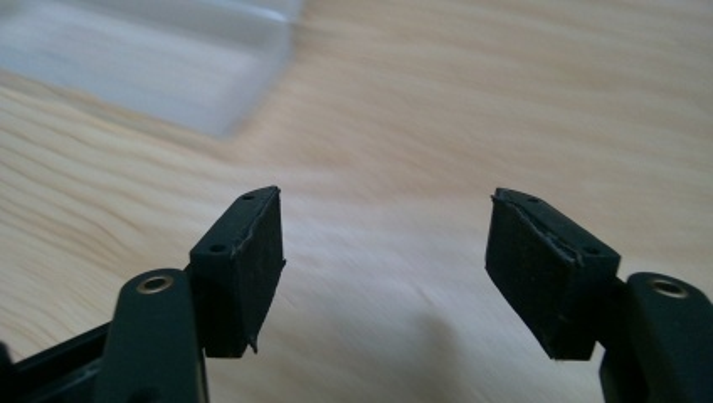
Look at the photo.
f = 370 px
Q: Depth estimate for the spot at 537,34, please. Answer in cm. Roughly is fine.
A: 23 centimeters.
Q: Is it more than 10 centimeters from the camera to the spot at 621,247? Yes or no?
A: Yes.
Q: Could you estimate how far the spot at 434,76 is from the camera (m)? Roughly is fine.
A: 0.20 meters.
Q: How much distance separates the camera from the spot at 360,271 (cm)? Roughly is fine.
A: 14 centimeters.
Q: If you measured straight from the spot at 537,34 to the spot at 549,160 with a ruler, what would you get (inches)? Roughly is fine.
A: 4 inches.
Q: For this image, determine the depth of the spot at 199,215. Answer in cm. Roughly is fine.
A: 15 centimeters.
